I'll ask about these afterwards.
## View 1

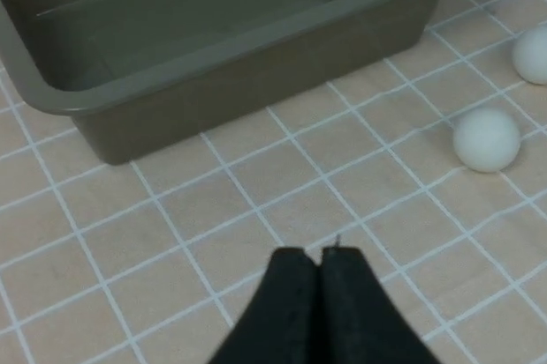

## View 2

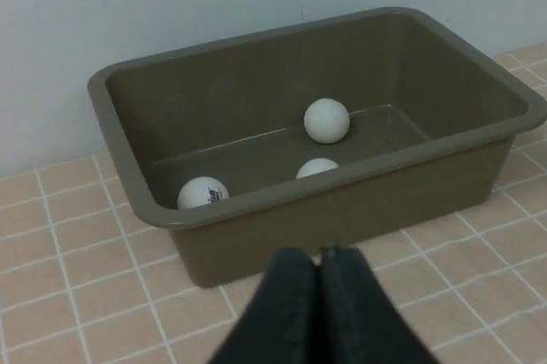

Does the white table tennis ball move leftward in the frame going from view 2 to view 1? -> no
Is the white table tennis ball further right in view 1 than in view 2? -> yes
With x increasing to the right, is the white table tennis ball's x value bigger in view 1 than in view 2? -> yes
